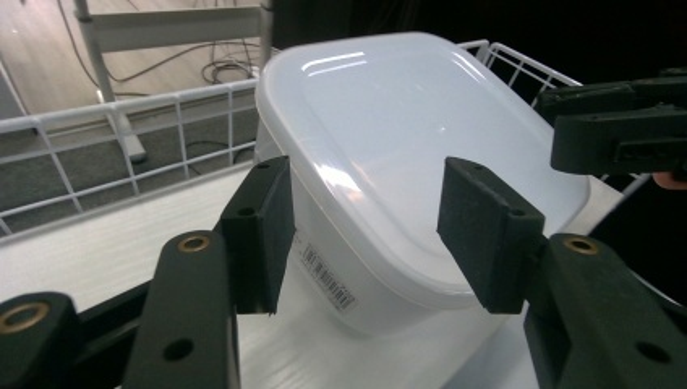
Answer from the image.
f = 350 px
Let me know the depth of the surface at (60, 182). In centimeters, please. 122.7
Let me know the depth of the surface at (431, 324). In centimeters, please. 35.6
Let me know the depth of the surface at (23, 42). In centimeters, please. 170.5
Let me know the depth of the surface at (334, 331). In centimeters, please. 33.2
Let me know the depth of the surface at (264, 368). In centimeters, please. 29.9
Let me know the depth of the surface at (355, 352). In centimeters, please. 32.3
